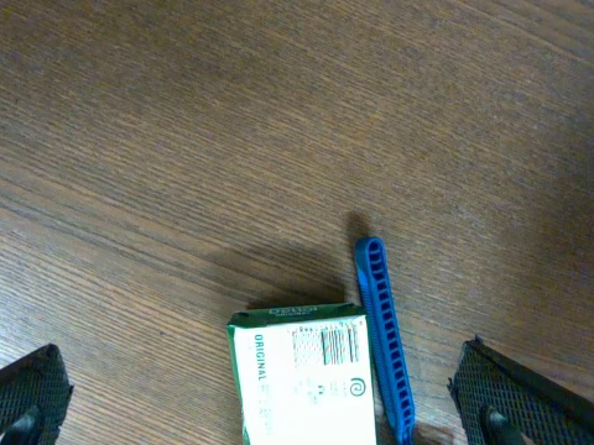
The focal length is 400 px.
From the lens, the spot at (488,131) is about 7.5 inches away.
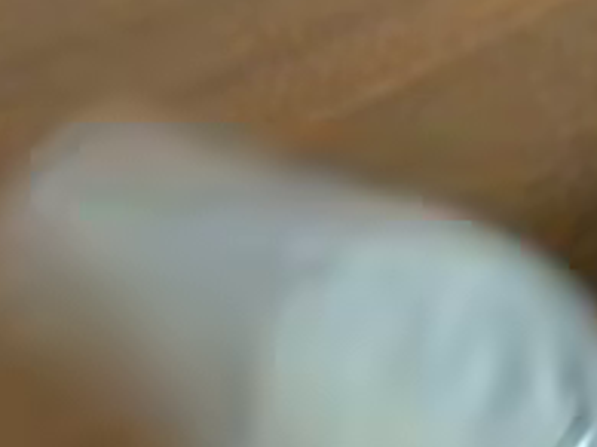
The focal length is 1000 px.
From the lens, the spot at (169,424) is about 10.3 inches away.
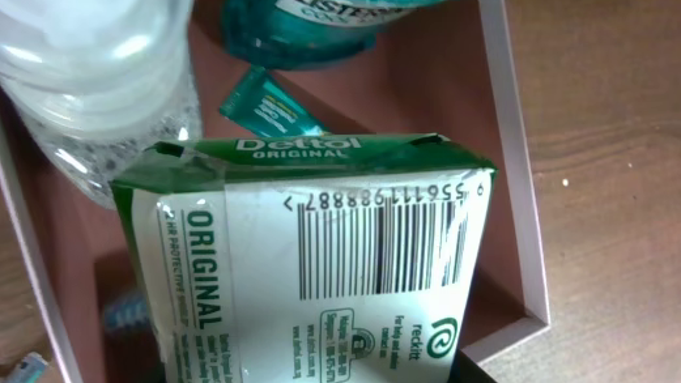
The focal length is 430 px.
From the lens, the spot at (659,209) is about 15.0 inches away.
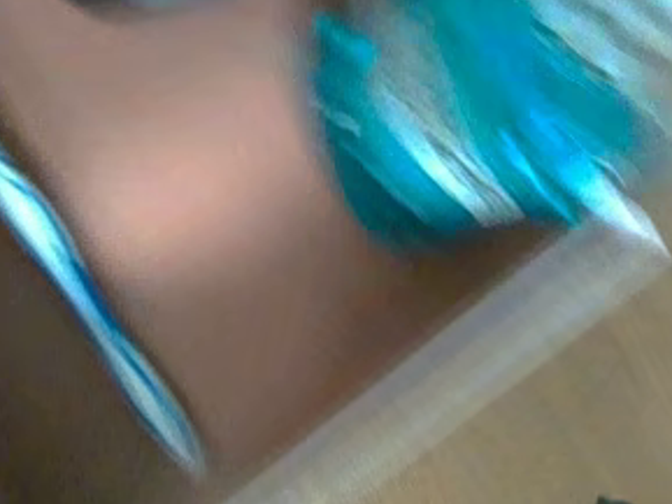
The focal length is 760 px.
From the lens, the spot at (422,247) is about 11.9 inches away.
